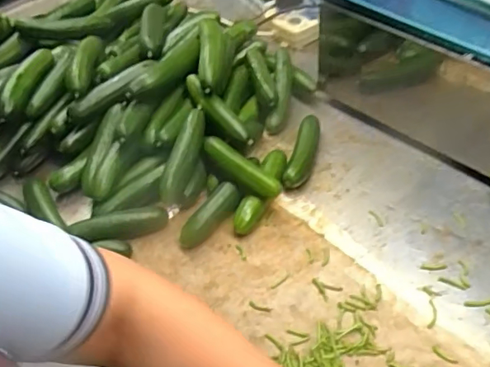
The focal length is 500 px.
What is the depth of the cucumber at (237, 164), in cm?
61.9
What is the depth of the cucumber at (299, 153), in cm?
68.2
